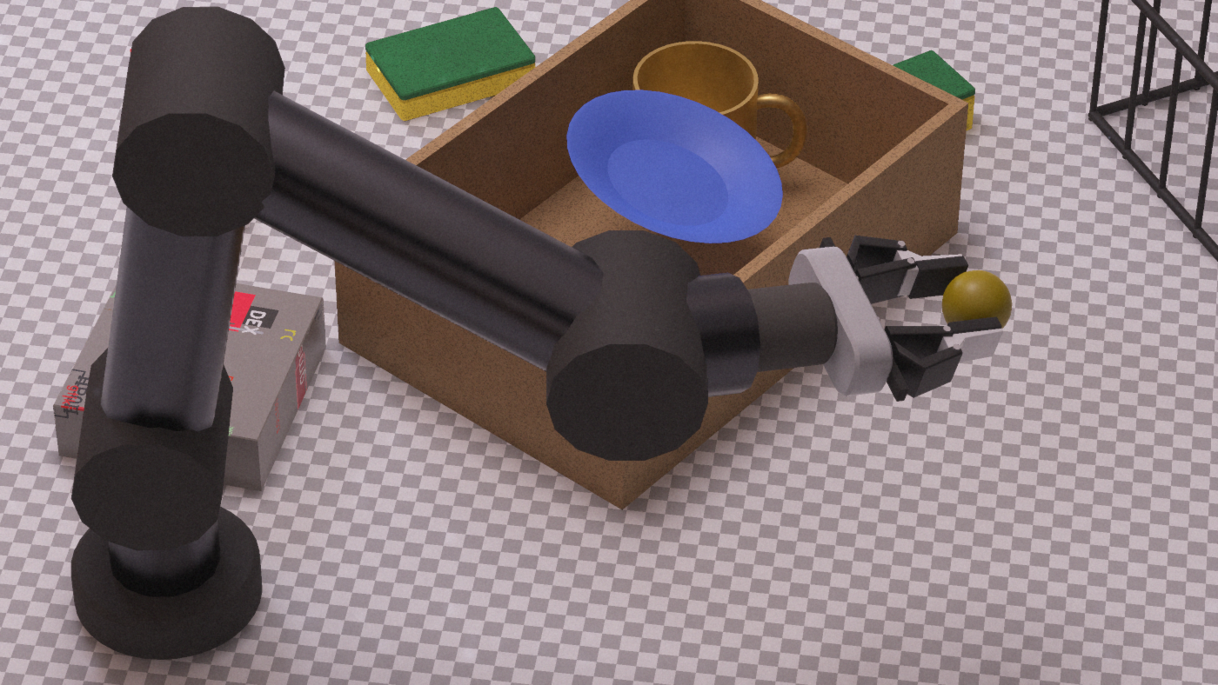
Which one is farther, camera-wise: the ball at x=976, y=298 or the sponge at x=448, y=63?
sponge
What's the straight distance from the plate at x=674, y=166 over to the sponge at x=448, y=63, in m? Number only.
0.27
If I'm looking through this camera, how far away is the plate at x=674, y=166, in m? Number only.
2.71
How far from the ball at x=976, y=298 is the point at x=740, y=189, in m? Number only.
0.40
